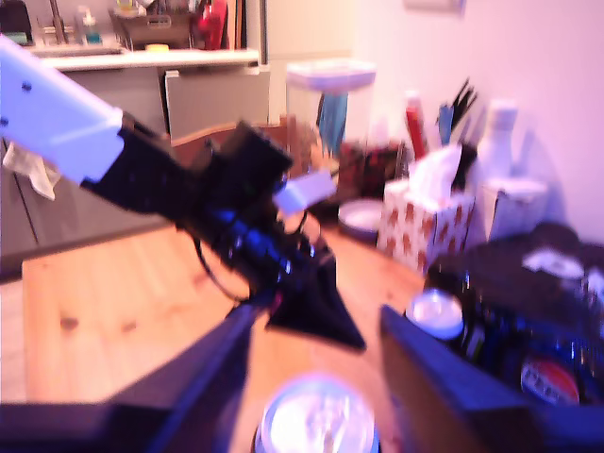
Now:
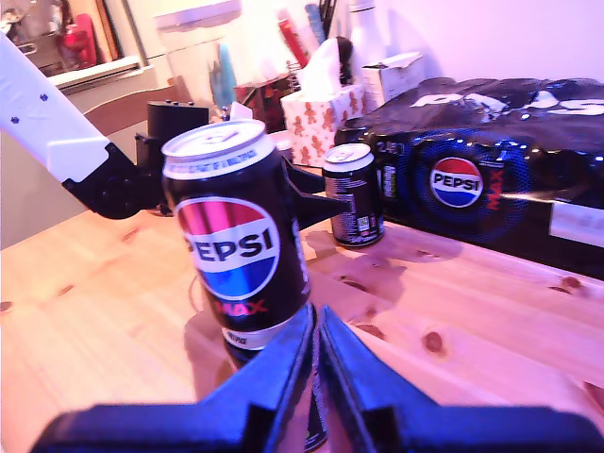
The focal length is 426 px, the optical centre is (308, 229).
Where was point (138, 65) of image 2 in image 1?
[256, 61]
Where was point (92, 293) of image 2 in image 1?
[150, 344]
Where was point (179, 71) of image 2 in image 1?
[293, 110]
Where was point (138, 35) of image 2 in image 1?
[265, 32]
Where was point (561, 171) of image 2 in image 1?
out of view
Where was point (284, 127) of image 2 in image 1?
[380, 198]
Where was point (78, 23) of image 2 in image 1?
[215, 6]
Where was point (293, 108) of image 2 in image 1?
[395, 199]
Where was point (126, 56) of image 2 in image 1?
[249, 47]
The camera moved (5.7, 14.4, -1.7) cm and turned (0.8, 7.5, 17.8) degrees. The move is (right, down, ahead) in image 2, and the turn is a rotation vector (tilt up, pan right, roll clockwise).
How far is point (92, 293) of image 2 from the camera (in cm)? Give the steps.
Same point in image 1: (150, 344)
Lens distortion: small
Corrected for the turn = (150, 344) rotated by (-0.8, -7.5, -17.8) degrees = (130, 411)
Disparity in y = 411 - 293 = 118 px
Pixels from centre = 411 - 229 = 182 px
Depth = (focal length × move down - pixels from centre × move ahead) / disparity = (426 × 14.4 - 182 × (-1.7)) / 118 = (6134.4 - (-309.4)) / 118 = 6443.8 / 118 = 54.6 cm
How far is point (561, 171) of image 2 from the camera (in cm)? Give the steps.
Same point in image 1: out of view, so can't triangulate
Estimated depth ≈ 38.6 cm
